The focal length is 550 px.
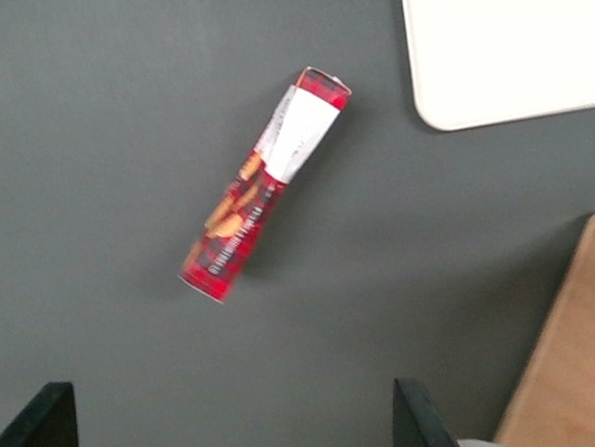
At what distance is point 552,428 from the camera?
20.30 inches

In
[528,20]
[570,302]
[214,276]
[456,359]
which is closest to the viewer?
[214,276]

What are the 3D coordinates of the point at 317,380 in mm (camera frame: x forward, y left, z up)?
(595, -21, -169)

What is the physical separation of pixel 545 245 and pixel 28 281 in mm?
541

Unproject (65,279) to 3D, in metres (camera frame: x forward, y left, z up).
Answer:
(0.566, 0.247, -0.059)

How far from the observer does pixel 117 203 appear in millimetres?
550

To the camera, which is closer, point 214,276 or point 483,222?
point 214,276

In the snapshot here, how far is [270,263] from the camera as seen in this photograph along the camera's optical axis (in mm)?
567

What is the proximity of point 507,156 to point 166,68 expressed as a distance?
13.71 inches

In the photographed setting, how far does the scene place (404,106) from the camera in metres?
0.536

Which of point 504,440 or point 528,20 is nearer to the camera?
point 528,20

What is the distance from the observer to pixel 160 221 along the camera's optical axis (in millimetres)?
555

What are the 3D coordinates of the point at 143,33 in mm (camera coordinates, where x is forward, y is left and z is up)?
(516, 150, 185)

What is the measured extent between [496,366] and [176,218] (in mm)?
375

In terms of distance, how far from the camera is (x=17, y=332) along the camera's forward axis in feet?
1.893

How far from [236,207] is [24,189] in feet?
0.774

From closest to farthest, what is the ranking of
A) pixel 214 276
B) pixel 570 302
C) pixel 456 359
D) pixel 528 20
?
1. pixel 214 276
2. pixel 528 20
3. pixel 570 302
4. pixel 456 359

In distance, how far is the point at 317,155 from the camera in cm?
54.5

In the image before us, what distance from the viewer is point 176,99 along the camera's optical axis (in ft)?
1.740

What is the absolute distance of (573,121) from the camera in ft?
1.784

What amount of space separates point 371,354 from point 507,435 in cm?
16.3

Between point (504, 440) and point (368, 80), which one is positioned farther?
point (504, 440)
